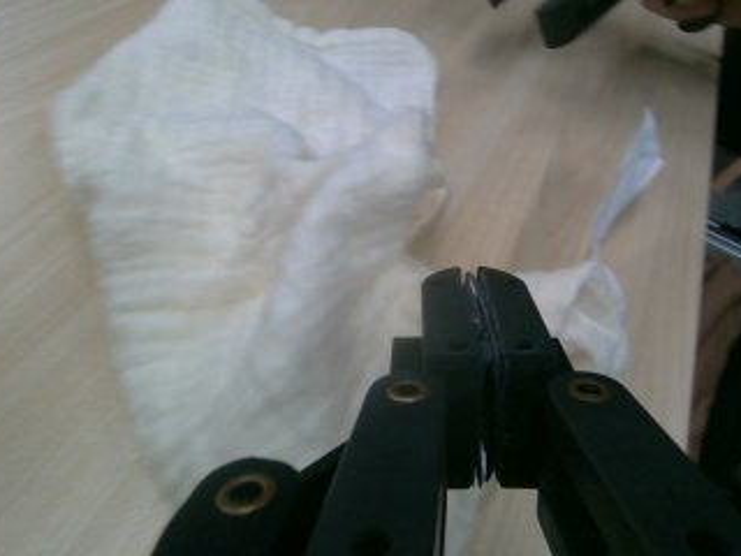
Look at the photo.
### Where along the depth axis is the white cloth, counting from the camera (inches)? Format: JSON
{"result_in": 6.9}

